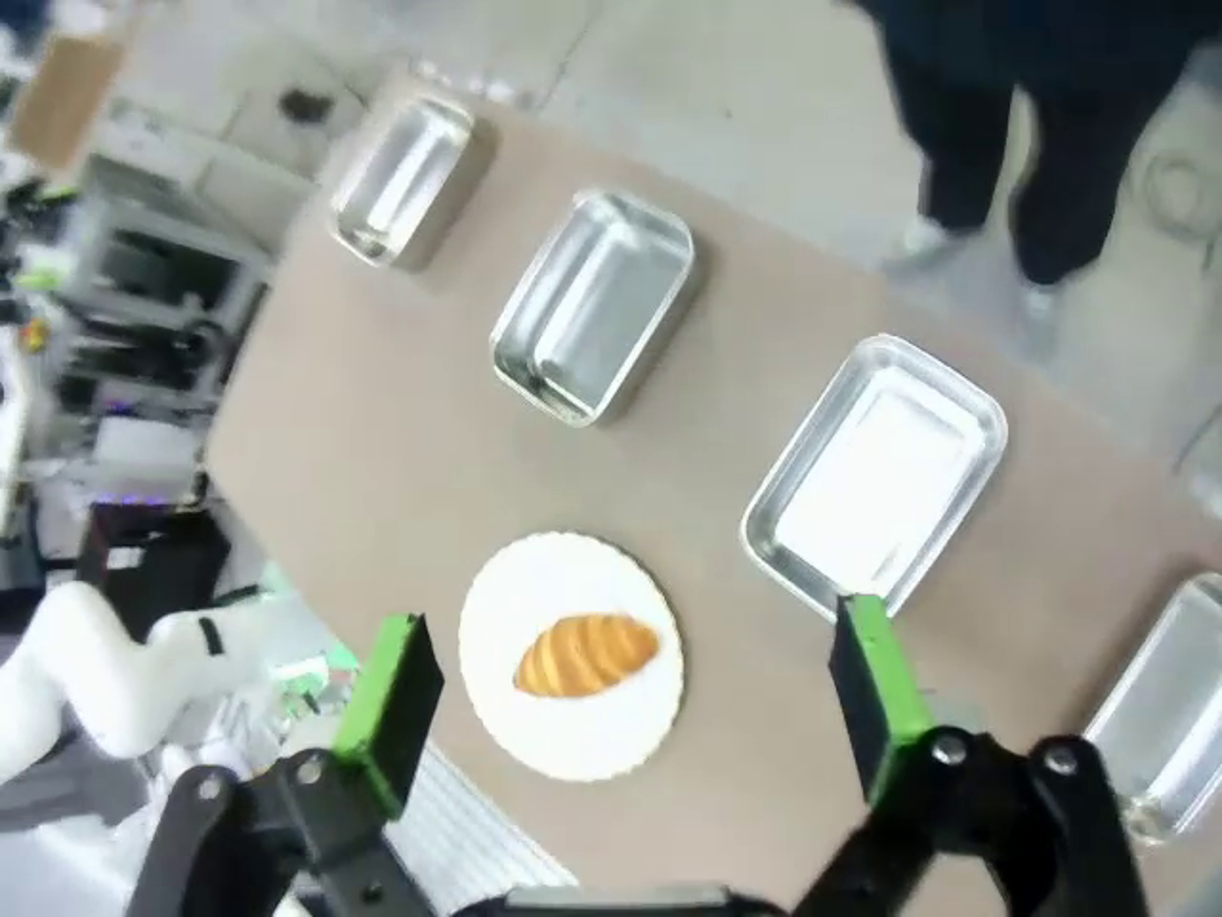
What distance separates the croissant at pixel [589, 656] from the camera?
Close to 510 millimetres.
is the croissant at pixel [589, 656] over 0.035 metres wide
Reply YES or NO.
YES
